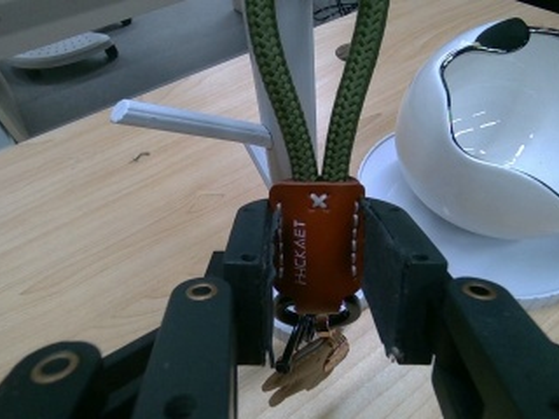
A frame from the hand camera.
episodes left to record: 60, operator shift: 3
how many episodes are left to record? 60 episodes
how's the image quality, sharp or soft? It's a bit soft and grainy, but the main objects are still clear.
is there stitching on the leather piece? Yes, there's light-coloured stitching on the leather.
Which of the two, the short peg at (189, 124) or the keychain at (317, 243), is further from the camera? The short peg.
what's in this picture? A black two-finger gripper is at a brown leather keychain with a green braided cord, in front of a white stand with a peg and a glossy white rounded container on a wood-look table.
